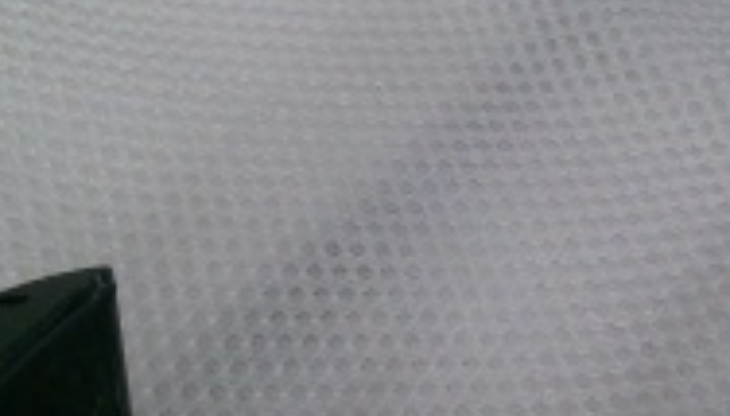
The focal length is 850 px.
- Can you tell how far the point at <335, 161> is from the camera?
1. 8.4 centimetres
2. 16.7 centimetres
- 2. 16.7 centimetres
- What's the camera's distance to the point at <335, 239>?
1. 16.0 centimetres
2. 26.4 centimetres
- 1. 16.0 centimetres
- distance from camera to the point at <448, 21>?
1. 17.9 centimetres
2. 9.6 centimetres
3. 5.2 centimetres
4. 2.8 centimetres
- 1. 17.9 centimetres
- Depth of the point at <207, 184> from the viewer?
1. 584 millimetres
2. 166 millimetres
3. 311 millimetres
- 2. 166 millimetres
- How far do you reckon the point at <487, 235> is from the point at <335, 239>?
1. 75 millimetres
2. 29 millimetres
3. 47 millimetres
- 2. 29 millimetres
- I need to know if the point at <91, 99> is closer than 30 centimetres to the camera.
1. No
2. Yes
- 2. Yes
